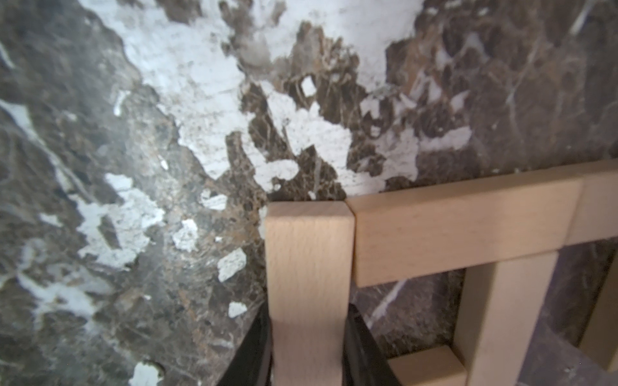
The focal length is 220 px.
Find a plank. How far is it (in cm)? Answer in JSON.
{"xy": [310, 229], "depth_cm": 6.8}
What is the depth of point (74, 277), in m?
0.079
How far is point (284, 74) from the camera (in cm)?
6.8
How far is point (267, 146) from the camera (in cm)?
7.5
